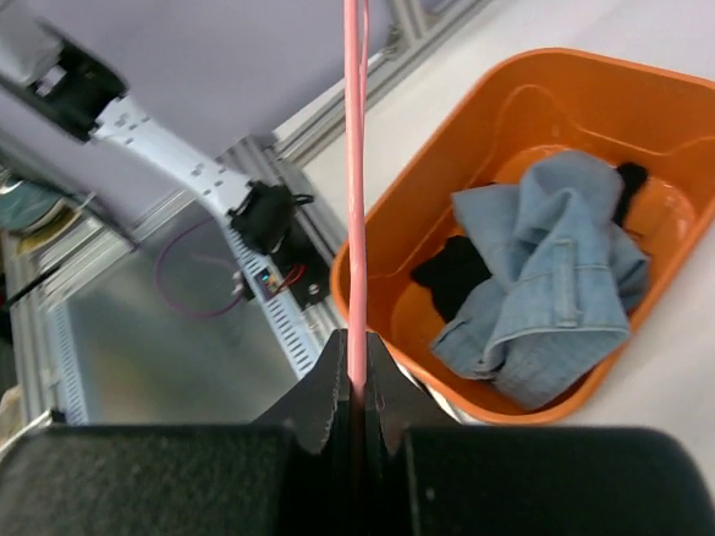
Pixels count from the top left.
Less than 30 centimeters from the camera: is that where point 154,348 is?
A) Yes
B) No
B) No
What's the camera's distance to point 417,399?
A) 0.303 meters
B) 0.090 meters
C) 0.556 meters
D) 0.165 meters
B) 0.090 meters
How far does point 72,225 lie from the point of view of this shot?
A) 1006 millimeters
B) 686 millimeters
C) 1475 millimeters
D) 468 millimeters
A) 1006 millimeters
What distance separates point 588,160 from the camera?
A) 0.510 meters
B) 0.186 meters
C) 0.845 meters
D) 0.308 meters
A) 0.510 meters
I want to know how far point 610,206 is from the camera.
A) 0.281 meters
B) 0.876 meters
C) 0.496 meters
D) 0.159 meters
C) 0.496 meters
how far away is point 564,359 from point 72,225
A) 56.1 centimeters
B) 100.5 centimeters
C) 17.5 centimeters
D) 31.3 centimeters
B) 100.5 centimeters
